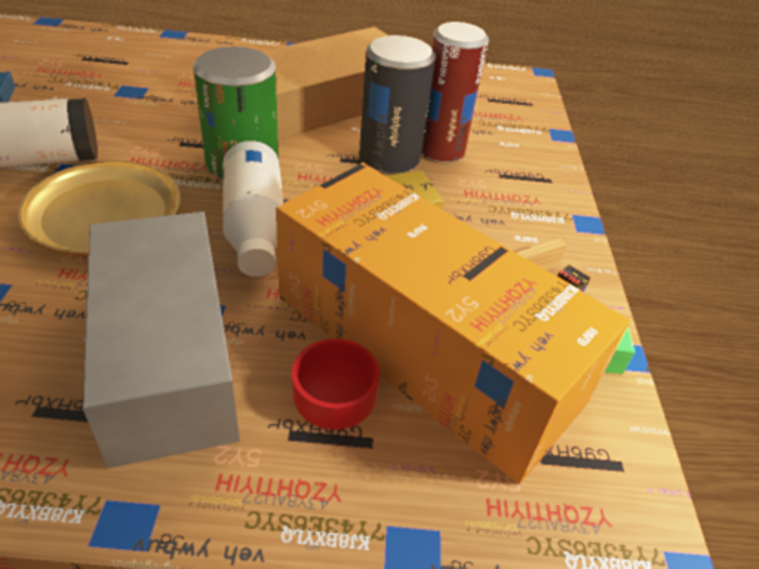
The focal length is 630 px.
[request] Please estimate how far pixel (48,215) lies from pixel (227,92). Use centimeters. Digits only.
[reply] 19.4
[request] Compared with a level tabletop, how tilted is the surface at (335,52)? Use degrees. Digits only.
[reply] 0
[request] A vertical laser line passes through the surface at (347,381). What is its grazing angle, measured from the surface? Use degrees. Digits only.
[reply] 90
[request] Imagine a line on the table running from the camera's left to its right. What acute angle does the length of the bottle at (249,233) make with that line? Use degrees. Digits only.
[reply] 80
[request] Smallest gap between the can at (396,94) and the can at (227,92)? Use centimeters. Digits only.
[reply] 8.5
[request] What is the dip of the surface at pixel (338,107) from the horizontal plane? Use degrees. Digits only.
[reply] 90
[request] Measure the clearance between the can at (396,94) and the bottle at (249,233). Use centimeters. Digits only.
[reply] 9.4
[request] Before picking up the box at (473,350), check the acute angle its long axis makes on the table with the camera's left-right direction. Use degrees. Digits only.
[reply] 43
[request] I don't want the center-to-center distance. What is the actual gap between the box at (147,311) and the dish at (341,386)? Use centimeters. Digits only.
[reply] 4.0
